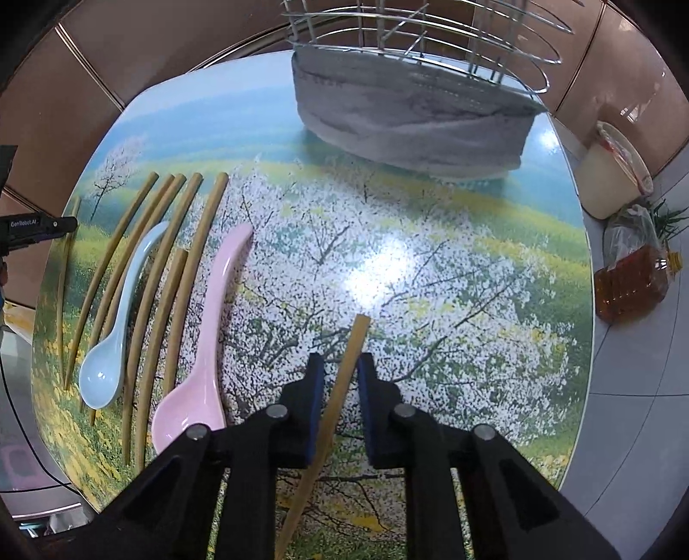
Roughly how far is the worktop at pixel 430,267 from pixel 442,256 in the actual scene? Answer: 10 millimetres
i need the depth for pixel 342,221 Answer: 142 millimetres
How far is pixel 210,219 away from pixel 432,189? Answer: 140 millimetres
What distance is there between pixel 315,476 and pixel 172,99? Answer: 398 millimetres
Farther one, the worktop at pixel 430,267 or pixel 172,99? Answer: pixel 172,99
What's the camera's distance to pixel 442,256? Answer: 132 millimetres
